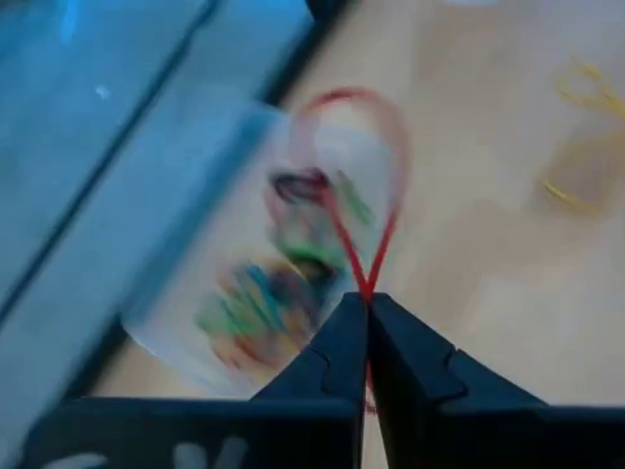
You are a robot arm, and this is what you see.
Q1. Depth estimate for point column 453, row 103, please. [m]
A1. 0.358 m

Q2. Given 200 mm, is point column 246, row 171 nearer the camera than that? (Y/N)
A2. N

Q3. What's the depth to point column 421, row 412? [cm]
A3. 6.2 cm

